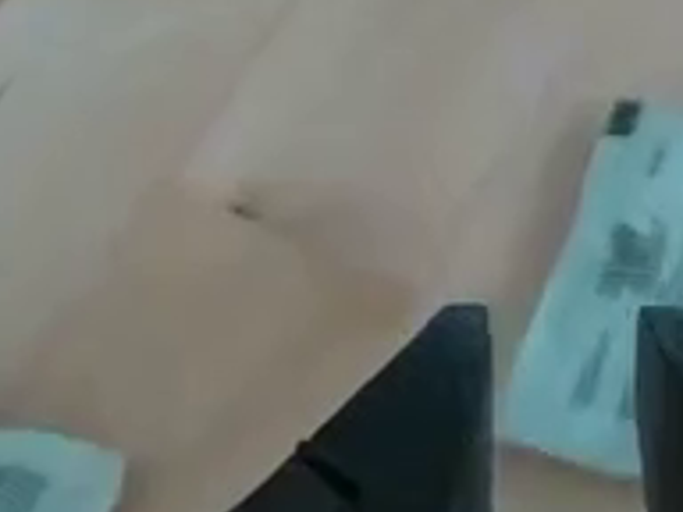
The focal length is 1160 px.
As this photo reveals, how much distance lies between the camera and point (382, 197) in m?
0.17

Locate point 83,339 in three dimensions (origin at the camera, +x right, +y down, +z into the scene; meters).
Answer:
(-0.035, 0.011, 0.168)

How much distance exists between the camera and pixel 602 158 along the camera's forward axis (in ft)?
0.54

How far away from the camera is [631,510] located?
0.15 metres

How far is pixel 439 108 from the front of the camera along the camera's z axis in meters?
0.17

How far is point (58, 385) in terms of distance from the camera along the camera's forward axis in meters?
0.17

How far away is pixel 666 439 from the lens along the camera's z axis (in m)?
0.10

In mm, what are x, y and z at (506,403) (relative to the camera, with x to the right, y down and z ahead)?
(22, 19, 151)

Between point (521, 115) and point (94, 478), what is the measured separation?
7.8 cm

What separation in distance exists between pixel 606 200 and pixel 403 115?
1.36 inches

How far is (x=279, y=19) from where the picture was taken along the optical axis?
0.19 m

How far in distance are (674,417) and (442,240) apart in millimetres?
72

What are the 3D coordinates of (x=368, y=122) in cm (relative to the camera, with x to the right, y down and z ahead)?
(0.4, -2.0, 17.6)

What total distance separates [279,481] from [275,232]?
0.322 ft

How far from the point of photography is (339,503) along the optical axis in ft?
0.23

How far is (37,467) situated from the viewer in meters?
0.16
